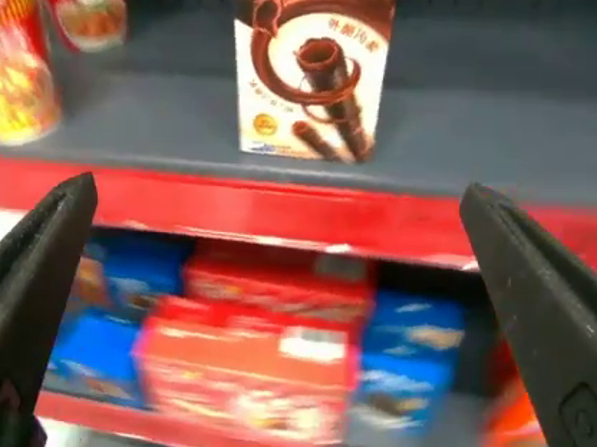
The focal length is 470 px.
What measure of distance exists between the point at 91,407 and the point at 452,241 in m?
0.54

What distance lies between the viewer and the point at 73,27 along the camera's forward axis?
42.4cm

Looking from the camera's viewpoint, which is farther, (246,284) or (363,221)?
(246,284)

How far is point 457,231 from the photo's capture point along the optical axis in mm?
300

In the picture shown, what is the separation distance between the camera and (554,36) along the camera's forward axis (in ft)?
1.54

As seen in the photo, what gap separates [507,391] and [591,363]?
542 mm

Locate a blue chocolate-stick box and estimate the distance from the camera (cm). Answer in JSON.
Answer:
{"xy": [312, 50], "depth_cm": 26.5}

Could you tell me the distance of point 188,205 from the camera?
0.31 meters

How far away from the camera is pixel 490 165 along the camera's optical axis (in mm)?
320

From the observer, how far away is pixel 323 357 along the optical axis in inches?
20.00

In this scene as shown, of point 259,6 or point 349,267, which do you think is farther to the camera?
point 349,267

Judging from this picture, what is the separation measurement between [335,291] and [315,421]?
151mm

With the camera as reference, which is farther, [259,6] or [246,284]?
[246,284]

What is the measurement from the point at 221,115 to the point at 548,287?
0.978ft

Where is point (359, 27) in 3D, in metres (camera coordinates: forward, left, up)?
(0.254, -0.032, 0.104)

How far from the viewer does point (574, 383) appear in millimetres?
88

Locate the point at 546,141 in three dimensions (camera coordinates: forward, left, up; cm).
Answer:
(34.1, -16.8, 5.7)

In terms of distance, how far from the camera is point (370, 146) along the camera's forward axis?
30.7 centimetres
